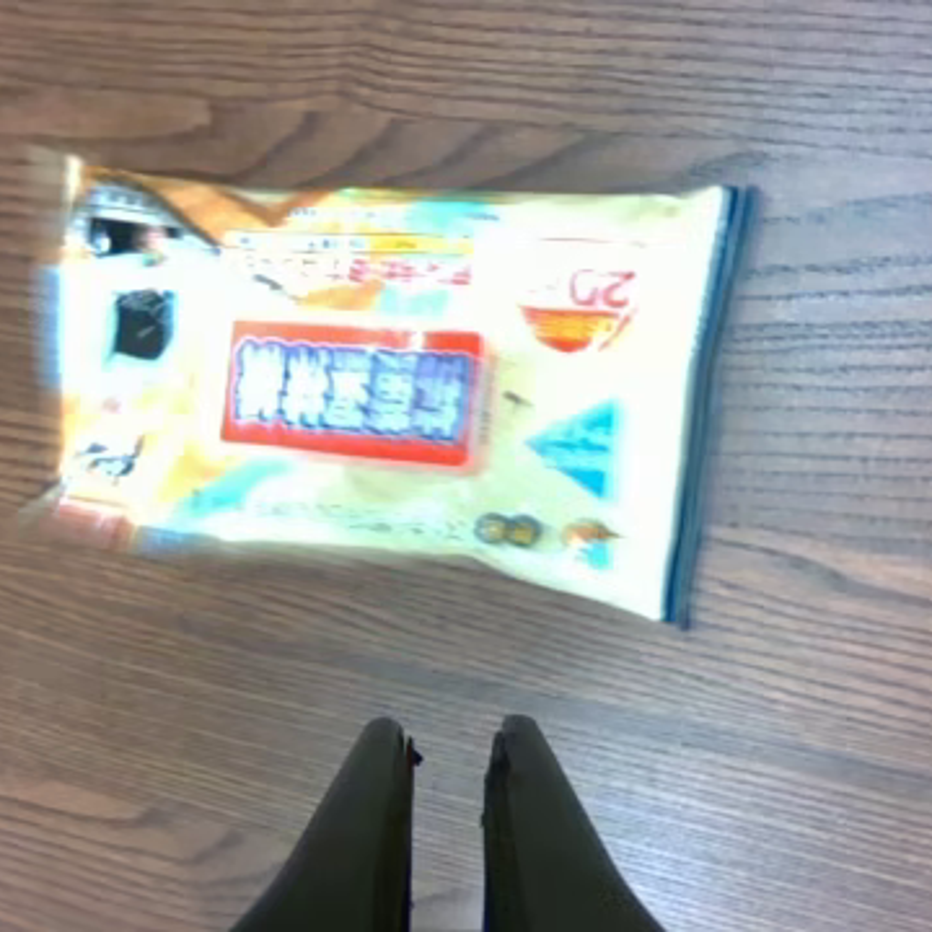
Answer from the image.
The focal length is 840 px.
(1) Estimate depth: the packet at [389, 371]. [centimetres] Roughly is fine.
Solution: 27 centimetres.
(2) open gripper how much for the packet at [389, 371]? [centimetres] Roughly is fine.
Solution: 12 centimetres.
